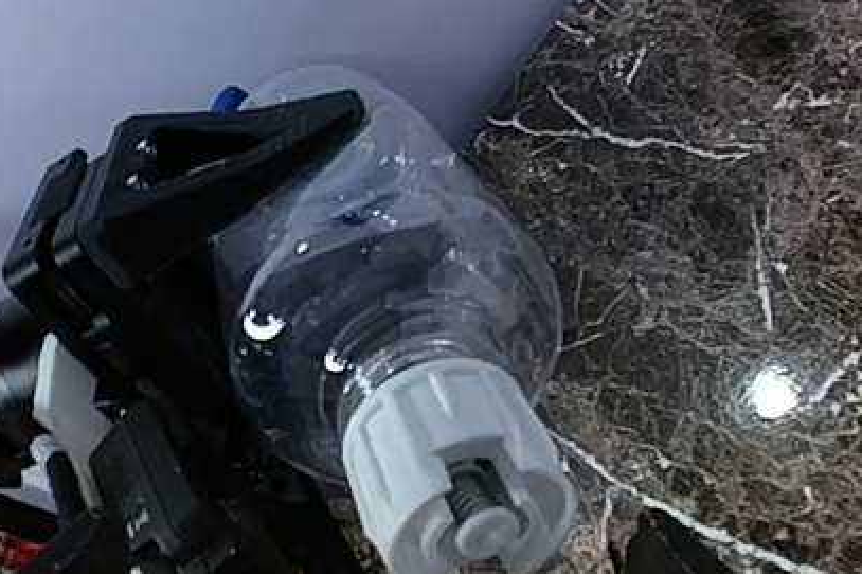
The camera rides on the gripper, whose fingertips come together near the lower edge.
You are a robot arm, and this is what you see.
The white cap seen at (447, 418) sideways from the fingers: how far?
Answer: Lining my fingers up with the white cap seen at (447, 418) takes a sideways move of 0.010 m to the right.
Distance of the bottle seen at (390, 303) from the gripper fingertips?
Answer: The bottle seen at (390, 303) sits 0.051 m from the gripper's fingertips.
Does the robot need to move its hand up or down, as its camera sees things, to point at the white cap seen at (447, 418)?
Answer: In the camera picture, the vertical way to aim at the white cap seen at (447, 418) is up.
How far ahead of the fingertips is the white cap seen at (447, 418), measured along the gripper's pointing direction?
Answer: To be level with the white cap seen at (447, 418), the gripper must still advance 0.015 m.
